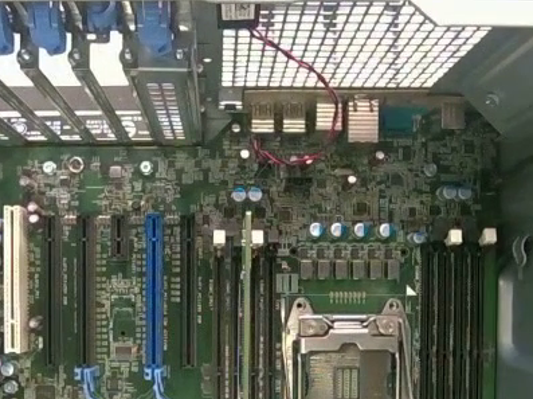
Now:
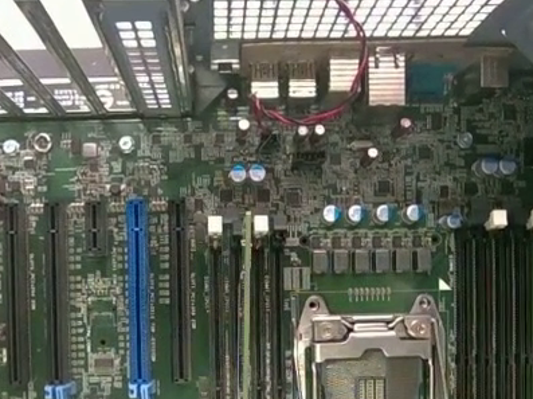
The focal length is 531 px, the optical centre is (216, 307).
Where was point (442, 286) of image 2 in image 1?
[409, 292]
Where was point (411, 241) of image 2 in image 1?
[383, 253]
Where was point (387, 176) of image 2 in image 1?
[364, 199]
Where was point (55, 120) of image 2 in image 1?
[87, 145]
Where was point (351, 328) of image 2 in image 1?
[331, 325]
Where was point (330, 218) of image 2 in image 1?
[316, 233]
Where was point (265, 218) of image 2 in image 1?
[261, 232]
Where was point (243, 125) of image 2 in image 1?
[244, 154]
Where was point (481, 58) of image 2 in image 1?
[441, 104]
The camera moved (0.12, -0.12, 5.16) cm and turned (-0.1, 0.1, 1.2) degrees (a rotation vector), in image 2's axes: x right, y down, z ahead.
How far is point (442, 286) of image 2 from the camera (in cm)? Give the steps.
Same point in image 1: (409, 292)
Lens distortion: small
With the camera's turn undone = (409, 292) rotated by (0.1, -0.1, -1.2) degrees = (408, 287)
Parallax in x = 408 - 442 = -34 px
Pixels from centre = 408 - 216 = 192 px
Depth = (focal length * move right - pixels from centre * move ahead) / parallax = (531 * 0.12 - 192 * 5.16) / (-34) = (63.72 - 990.72) / (-34) = -927 / (-34) = 27.3 cm
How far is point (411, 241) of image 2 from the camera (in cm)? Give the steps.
Same point in image 1: (383, 253)
Lens distortion: small
With the camera's turn undone = (383, 253) rotated by (0.1, -0.1, -1.2) degrees = (381, 249)
Parallax in x = 381 - 411 = -30 px
Pixels from centre = 381 - 216 = 165 px
Depth = (focal length * move right - pixels from centre * move ahead) / parallax = (531 * 0.12 - 165 * 5.16) / (-30) = (63.72 - 851.4) / (-30) = -787.68 / (-30) = 26.3 cm
